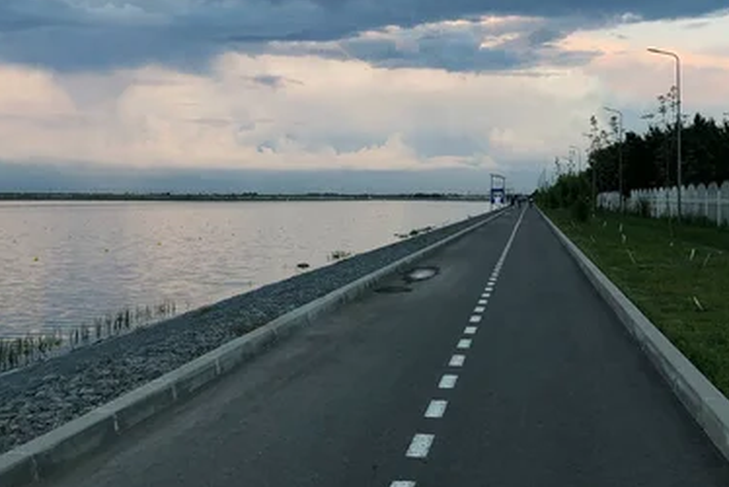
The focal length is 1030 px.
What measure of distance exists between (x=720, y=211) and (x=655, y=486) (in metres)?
49.4

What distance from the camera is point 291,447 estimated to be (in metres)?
8.19

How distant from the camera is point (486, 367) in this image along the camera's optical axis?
40.6 feet

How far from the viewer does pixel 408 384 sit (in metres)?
11.1

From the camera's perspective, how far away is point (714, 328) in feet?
49.0

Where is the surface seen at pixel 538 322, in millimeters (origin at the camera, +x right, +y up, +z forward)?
(2847, -1285, 17107)

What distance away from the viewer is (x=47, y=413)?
9.64m

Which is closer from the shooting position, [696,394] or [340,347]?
[696,394]

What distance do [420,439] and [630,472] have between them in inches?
68.0

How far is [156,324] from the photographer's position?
22053 mm

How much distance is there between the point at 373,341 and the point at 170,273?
26550 millimetres

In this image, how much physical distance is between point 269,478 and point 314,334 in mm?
8596

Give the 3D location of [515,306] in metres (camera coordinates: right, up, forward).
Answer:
(2.83, -1.18, 19.62)

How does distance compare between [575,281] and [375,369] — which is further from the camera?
[575,281]

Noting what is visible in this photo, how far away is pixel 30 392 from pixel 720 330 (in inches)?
364

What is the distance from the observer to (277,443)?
8321 mm

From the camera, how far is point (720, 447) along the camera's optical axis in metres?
8.17

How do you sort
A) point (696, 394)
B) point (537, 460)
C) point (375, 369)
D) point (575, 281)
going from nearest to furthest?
point (537, 460)
point (696, 394)
point (375, 369)
point (575, 281)

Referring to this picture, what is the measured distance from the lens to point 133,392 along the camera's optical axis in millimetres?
9727

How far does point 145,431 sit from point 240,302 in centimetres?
1441

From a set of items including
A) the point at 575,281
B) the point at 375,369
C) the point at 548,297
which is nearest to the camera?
the point at 375,369

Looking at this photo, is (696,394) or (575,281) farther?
(575,281)

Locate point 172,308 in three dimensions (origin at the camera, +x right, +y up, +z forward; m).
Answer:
(-5.06, -1.72, 27.18)
